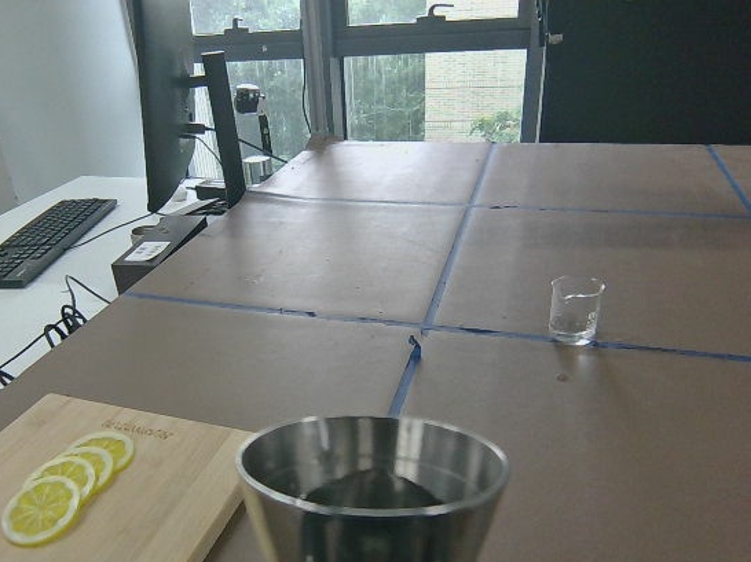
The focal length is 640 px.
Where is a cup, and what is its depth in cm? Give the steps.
Position in the image: (577, 309)
Endpoints: (549, 309), (599, 312)
Apparent size = sqrt((599 - 549)^2 + (312 - 309)^2) = 50 px
True size ≈ 4.9 cm
Depth = focal length * true size / apparent size = 640 * 4.9 / 50 = 62.7 cm
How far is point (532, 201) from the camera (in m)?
1.029
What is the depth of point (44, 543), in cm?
44.9
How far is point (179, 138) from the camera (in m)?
1.136
